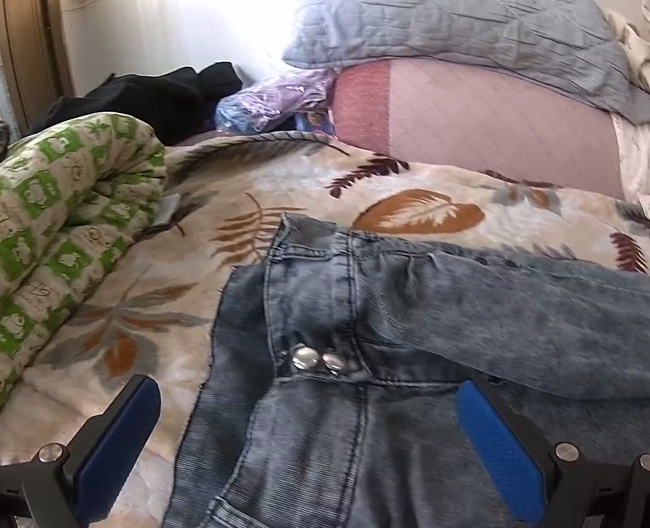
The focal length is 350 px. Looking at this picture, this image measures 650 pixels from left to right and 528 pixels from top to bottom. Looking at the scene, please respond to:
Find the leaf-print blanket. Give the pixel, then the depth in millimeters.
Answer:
(138,318), 270 millimeters

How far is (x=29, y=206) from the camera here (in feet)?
0.716

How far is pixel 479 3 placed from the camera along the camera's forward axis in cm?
38.9

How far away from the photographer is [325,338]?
0.226 m

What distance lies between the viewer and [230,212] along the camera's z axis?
40.1 centimetres

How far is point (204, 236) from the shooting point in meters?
0.359

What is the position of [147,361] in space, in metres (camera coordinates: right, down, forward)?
(-0.134, 0.073, 0.233)

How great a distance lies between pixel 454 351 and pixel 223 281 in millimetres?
206

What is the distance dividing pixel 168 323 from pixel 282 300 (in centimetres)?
10.4

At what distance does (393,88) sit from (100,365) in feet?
1.768

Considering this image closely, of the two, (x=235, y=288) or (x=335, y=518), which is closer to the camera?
(x=335, y=518)

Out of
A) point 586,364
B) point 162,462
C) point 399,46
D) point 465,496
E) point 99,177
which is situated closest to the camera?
point 465,496

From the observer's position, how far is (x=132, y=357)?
232 mm

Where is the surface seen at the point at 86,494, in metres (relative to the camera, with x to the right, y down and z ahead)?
(-0.053, 0.051, 0.051)

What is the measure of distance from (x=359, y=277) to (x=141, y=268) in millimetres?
229

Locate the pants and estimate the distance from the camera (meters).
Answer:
(365,455), 0.164 meters

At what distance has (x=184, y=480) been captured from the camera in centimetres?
15.4

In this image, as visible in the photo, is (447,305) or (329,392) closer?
(329,392)

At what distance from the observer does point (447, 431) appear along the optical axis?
18.1 cm
